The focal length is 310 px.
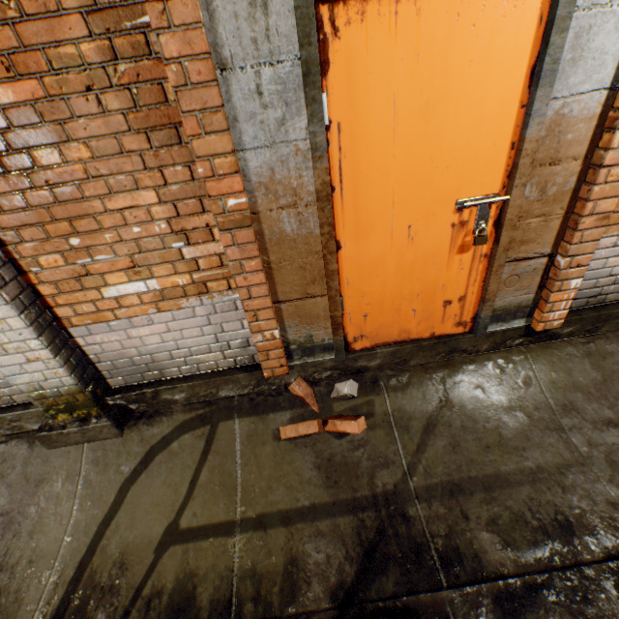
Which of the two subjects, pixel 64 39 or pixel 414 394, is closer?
pixel 64 39

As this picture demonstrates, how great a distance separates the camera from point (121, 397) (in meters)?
2.56

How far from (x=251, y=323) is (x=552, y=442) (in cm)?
238

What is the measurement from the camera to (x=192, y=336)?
2385mm

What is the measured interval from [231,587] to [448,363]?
222 cm

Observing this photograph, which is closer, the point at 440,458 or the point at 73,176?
the point at 73,176

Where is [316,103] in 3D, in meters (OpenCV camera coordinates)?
(0.04, -1.00, 1.50)

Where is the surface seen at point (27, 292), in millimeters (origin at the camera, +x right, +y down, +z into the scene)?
(-1820, -109, 1998)

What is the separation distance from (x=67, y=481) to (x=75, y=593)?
2.53 ft

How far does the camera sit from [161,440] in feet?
8.28

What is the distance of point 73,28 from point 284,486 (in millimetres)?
2828

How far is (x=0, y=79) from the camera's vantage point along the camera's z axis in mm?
1416

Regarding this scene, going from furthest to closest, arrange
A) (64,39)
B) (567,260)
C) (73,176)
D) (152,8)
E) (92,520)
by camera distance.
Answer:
(92,520) → (567,260) → (73,176) → (64,39) → (152,8)

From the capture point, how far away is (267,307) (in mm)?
2098

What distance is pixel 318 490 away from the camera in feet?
7.37

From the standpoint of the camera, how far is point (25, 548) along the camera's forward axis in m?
2.20

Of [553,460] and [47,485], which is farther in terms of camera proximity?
[47,485]

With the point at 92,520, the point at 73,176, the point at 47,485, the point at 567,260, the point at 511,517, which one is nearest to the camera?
the point at 73,176

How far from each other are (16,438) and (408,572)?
3.19 m

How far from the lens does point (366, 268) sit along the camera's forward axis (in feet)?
6.97

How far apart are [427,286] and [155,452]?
250 cm

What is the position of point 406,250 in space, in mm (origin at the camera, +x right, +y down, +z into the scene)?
(651, -399, 2074)

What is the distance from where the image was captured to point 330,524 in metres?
2.10
